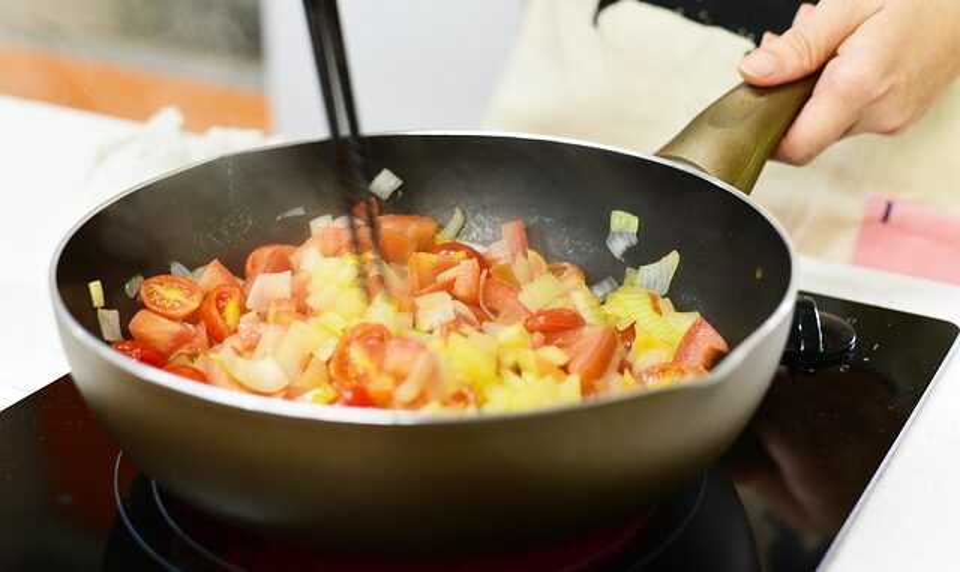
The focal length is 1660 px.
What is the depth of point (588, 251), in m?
0.793
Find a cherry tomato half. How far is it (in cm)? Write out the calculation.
Pixel: (171, 296)
Opposite edges: (140, 290), (201, 301)
Size in pixels = sqrt((201 - 140)**2 + (301 - 290)**2) = 62 px
True size ~ 2.7 cm
Distance from the camera = focal length * true size / size in pixels = 1660 * 2.7 / 62 = 72.3 cm
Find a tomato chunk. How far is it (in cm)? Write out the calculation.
Pixel: (668, 374)
Opposite edges: (636, 379), (705, 370)
Size in pixels = sqrt((705 - 636)**2 + (379 - 370)**2) = 70 px
True size ~ 2.8 cm
Distance from the camera = focal length * true size / size in pixels = 1660 * 2.8 / 70 = 66.4 cm
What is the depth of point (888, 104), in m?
0.882
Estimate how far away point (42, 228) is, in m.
0.895
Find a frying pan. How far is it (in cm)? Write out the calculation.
Pixel: (411, 446)
Opposite edges: (81, 392), (789, 278)
Size in pixels = sqrt((789 - 81)**2 + (392 - 278)**2) = 717 px
True size ~ 24.6 cm
Distance from the camera = focal length * true size / size in pixels = 1660 * 24.6 / 717 = 57.0 cm
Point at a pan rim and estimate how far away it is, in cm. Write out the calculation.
Pixel: (408, 418)
Opposite edges: (66, 334), (792, 298)
Size in pixels = sqrt((792 - 66)**2 + (334 - 298)**2) = 727 px
True size ~ 23.3 cm
Distance from the camera = focal length * true size / size in pixels = 1660 * 23.3 / 727 = 53.2 cm
